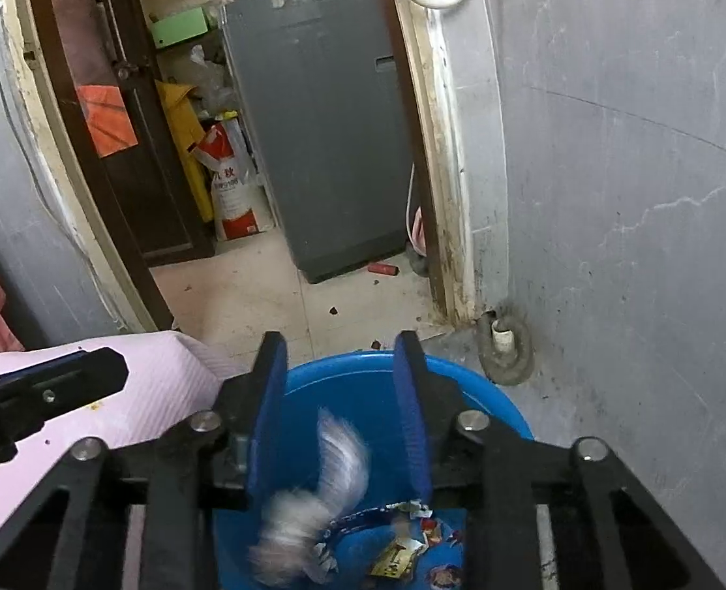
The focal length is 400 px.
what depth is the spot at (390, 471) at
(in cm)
46.0 cm.
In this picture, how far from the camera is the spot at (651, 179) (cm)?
37.6 cm or so.
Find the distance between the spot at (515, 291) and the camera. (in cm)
About 87.0 cm from the camera.
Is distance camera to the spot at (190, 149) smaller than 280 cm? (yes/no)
Yes
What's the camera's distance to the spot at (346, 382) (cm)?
38.8 cm from the camera.
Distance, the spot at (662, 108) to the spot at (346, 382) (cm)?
Straight line: 45.3 cm.
